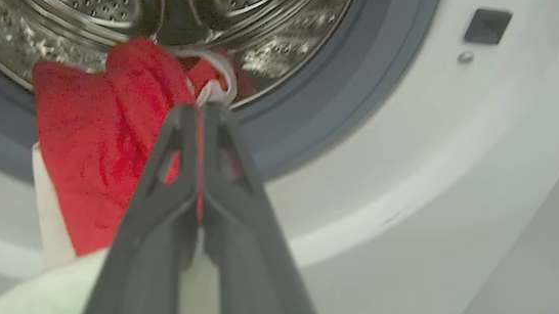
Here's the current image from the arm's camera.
the depth at the red garment at pixel (97, 164)? I need it in cm.
approximately 34.1 centimeters

Please report the distance between the lens and the spot at (67, 36). I need it in cm.
approximately 65.0 centimeters

how far apart the spot at (521, 298) and the red garment at pixel (97, 164)
I need it in cm.
approximately 70.0 centimeters

Camera-to-spot at (521, 298) range? I need it in cm.
approximately 81.5 centimeters

What is the depth value of the spot at (93, 139)? I need it in cm.
approximately 34.9 centimeters

Give me the range from the camera to the spot at (300, 116). I need it in cm.
approximately 36.2 centimeters

